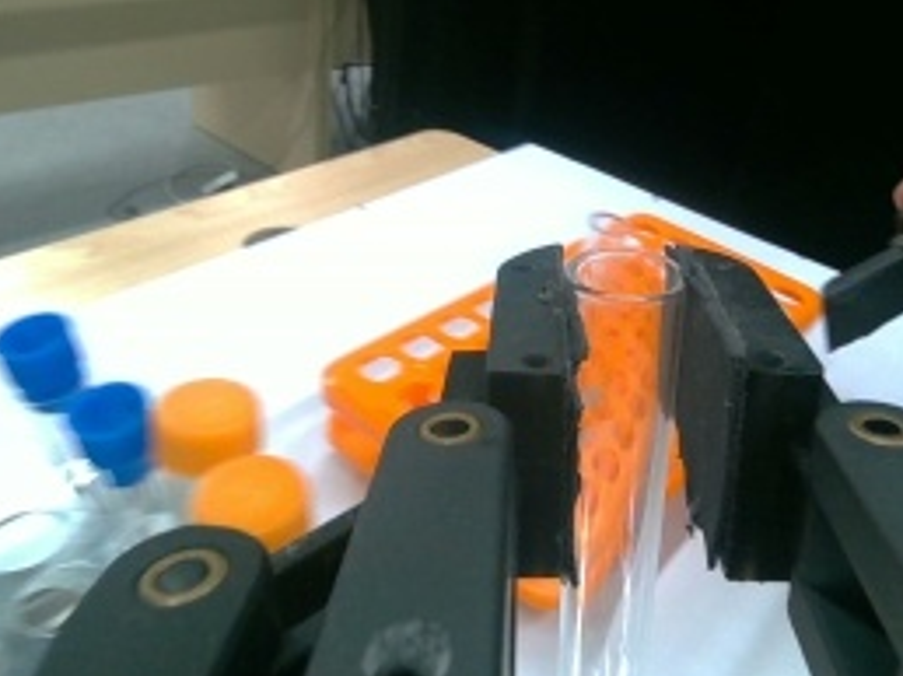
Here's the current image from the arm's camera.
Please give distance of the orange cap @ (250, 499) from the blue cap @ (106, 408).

About 5.2 cm.

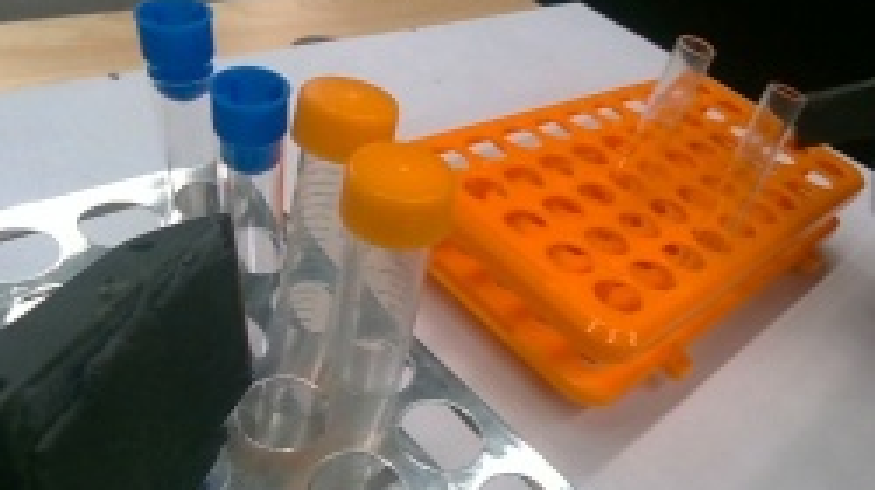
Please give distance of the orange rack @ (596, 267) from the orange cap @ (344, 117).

About 14.0 cm.

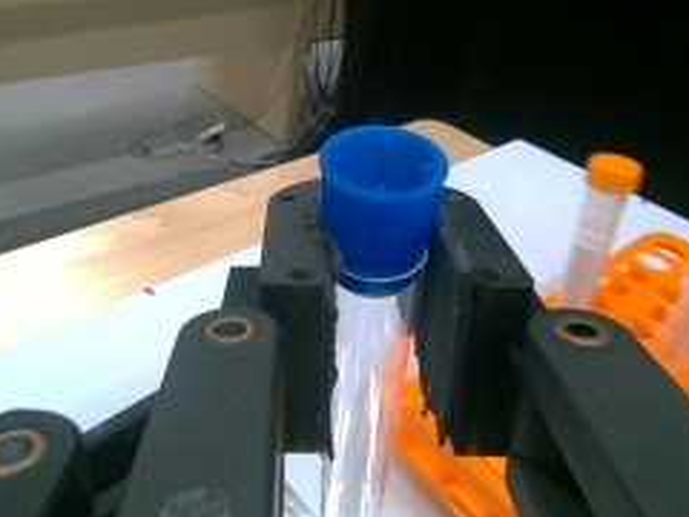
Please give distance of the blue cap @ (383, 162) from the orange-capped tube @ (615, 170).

About 21.8 cm.

